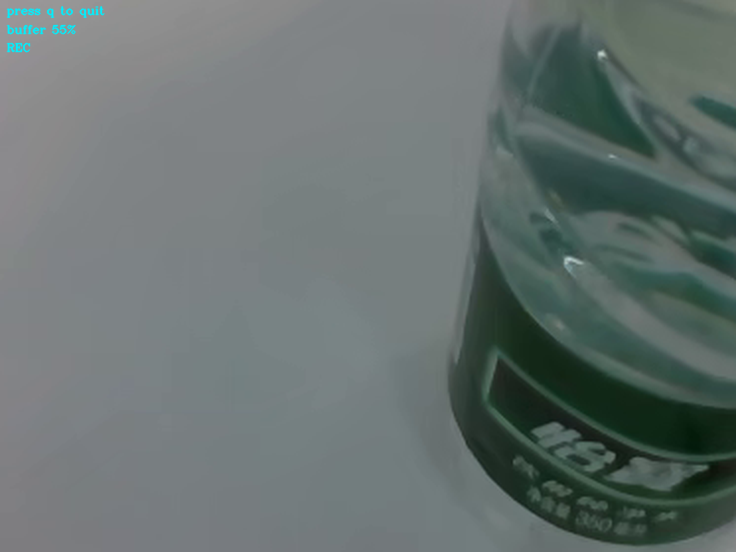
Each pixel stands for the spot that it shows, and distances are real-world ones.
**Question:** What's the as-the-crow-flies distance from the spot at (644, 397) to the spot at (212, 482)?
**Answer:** 9.7 centimeters

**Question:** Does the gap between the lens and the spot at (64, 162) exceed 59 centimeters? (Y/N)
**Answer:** N

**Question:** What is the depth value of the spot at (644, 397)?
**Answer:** 14.7 centimeters

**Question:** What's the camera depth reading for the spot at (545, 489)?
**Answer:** 18.0 centimeters

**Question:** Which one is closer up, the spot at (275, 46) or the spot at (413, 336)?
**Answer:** the spot at (413, 336)

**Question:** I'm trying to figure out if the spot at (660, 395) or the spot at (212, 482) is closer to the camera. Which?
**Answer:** the spot at (660, 395)

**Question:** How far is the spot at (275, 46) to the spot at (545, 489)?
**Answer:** 13.1 centimeters

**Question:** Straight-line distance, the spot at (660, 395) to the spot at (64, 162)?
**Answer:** 15.0 centimeters

